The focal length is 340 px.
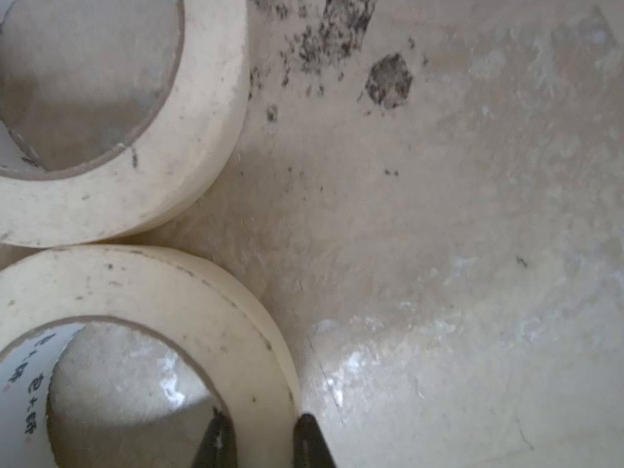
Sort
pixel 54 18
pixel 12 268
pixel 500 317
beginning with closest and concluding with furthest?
pixel 12 268 → pixel 54 18 → pixel 500 317

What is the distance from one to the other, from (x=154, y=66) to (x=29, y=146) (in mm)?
54

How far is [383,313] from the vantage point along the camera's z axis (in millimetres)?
141

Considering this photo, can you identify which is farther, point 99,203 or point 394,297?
point 394,297

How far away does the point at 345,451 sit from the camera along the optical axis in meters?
0.140

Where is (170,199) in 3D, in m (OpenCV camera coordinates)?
(-0.041, -0.009, 0.092)

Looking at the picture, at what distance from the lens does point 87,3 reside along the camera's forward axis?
115 millimetres

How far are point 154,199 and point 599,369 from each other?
185 mm

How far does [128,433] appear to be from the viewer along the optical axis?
0.406ft

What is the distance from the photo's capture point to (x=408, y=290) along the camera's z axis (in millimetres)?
142

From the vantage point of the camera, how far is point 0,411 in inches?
3.67

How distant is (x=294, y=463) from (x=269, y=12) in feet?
0.456

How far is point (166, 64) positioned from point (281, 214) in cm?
6.7

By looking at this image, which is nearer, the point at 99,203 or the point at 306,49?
the point at 99,203

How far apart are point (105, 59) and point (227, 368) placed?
0.112m

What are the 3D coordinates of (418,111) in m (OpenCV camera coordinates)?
(0.039, -0.044, 0.140)

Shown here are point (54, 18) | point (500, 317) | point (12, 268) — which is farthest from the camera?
point (500, 317)

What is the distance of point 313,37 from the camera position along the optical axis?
0.432ft

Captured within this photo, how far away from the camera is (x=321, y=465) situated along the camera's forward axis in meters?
0.075

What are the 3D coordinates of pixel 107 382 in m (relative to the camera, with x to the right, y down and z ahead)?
(-0.080, 0.054, 0.121)

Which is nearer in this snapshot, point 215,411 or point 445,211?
point 215,411

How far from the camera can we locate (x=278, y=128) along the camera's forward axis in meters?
0.130

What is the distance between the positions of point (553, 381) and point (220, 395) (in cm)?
14.1
